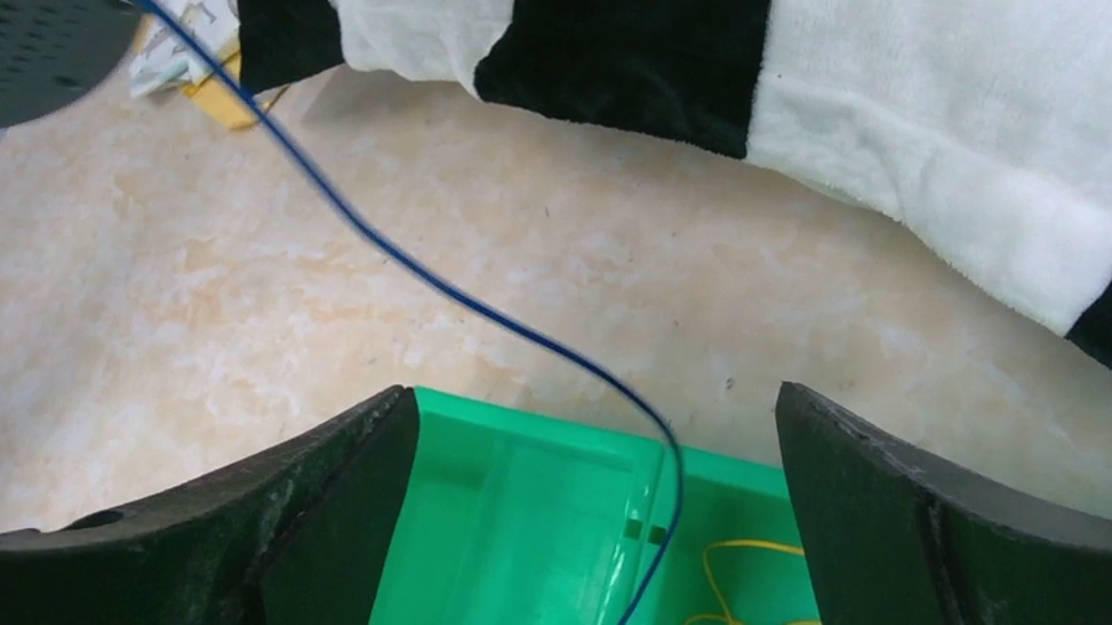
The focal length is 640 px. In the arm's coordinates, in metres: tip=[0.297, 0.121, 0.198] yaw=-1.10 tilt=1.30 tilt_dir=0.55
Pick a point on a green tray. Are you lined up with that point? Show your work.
Green tray: pixel (537, 506)
Spot straight below the gripper: (675, 476)
Error right in the image ≈ -0.087 m
Error up in the image ≈ 0.001 m
Image right, in the arm's axes = (cos(yaw), sin(yaw)) = (cos(-1.10), sin(-1.10)) = (0.454, -0.891)
Image up, in the arm's axes = (-sin(yaw), cos(yaw)) = (0.891, 0.454)
Move = error right × image right + error up × image up = -0.087 × (0.454, -0.891) + 0.001 × (0.891, 0.454) = (-0.039, 0.078) m
Goal = tip + move = (0.297, 0.121) + (-0.039, 0.078) = (0.258, 0.199) m
Length of the move = √((-0.039)² + 0.078²) = 0.087 m
Lined up (within 0.02 m)? 0.087 ≥ 0.02, so no
